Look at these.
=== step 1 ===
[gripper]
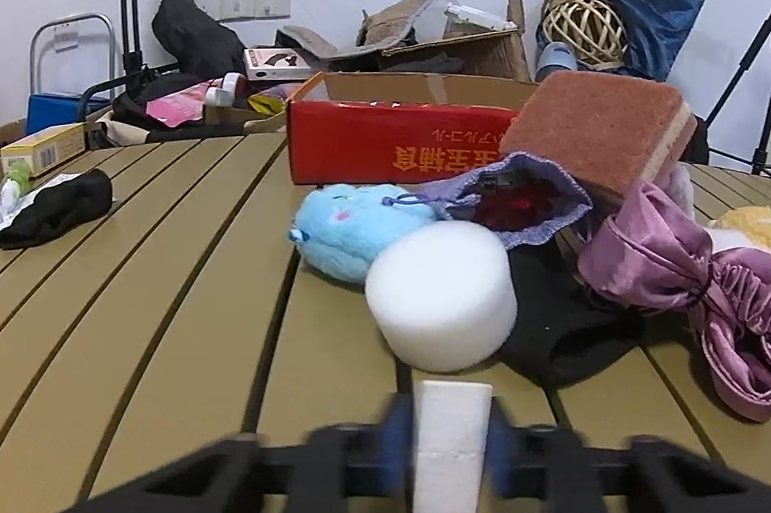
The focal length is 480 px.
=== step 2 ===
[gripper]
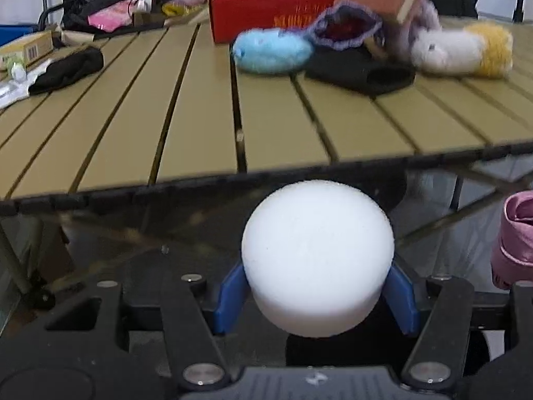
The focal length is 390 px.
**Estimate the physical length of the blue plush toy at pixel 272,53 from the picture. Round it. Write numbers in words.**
Three inches

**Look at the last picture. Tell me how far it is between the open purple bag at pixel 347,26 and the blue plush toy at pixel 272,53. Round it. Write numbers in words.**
Four inches

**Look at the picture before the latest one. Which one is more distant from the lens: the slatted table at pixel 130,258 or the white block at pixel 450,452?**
The slatted table

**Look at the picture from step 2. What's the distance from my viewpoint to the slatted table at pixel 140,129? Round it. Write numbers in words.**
Twelve inches

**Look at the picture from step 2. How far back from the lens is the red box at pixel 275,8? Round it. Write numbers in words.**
Twenty inches

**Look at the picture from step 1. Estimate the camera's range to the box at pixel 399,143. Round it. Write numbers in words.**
Fifteen inches

